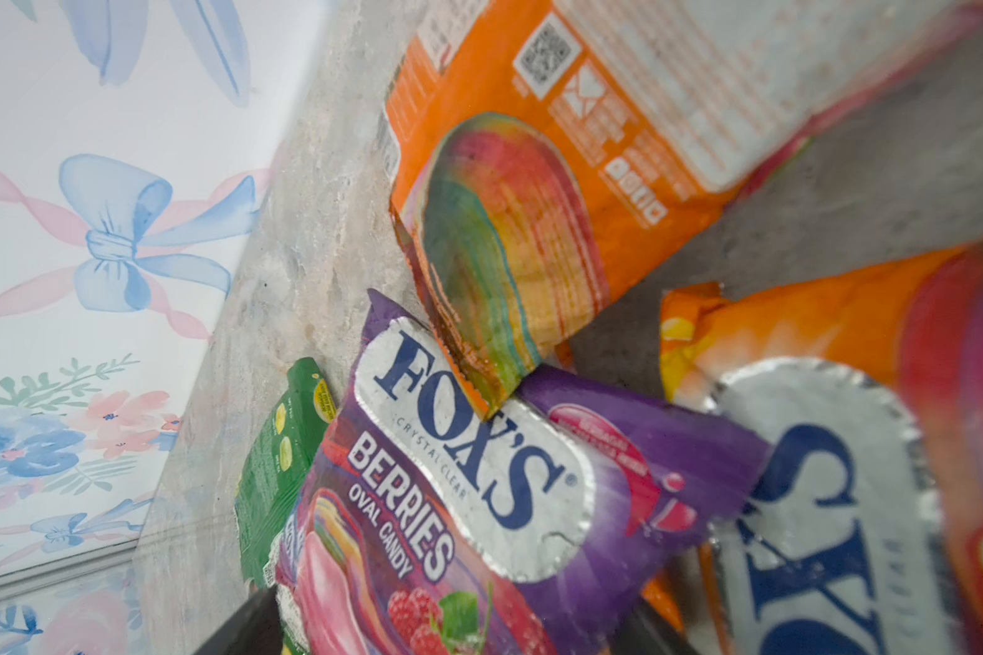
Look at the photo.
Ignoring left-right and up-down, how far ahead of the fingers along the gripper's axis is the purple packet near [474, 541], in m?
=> 0.011
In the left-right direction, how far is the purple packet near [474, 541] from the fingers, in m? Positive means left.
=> -0.008
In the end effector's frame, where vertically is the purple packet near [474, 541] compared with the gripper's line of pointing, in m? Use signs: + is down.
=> -0.009
